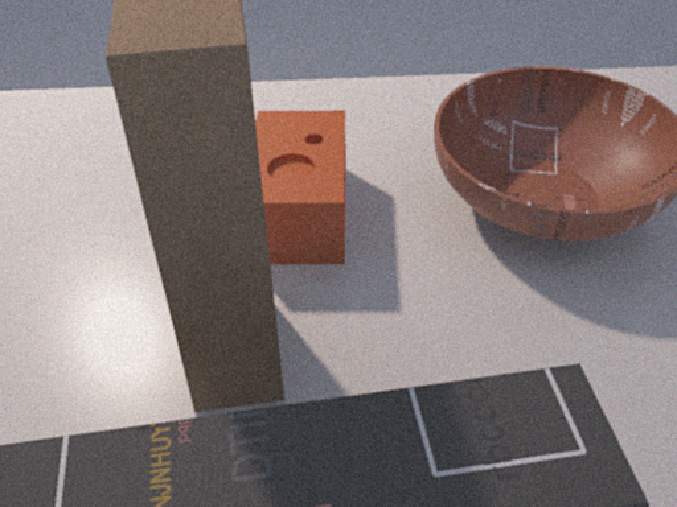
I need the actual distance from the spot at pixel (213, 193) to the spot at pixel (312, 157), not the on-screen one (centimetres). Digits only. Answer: 19
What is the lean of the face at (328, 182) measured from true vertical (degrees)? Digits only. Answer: 90
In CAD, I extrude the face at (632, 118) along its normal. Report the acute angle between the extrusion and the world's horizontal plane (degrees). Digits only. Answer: 22
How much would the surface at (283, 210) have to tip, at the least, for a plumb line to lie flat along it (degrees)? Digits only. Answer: 1
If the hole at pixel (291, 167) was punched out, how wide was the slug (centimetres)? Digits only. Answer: 3
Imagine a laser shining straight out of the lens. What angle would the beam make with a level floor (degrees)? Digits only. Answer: 44
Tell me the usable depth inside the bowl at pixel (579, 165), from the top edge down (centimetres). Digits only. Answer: 6
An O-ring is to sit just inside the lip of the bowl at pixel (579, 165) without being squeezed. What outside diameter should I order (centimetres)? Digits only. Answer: 17
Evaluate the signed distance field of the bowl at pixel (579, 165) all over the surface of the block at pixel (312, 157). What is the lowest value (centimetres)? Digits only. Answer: 6
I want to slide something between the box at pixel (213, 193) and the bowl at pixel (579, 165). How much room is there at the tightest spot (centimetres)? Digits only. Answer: 13
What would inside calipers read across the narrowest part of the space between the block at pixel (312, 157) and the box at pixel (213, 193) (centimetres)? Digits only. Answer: 3
